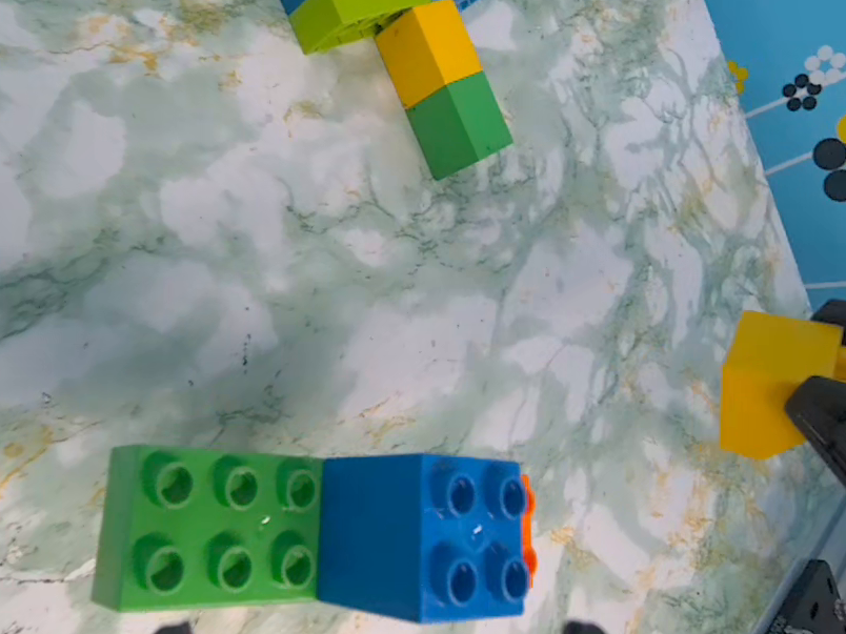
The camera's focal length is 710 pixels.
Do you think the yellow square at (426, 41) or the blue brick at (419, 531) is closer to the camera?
The blue brick is nearer the lens.
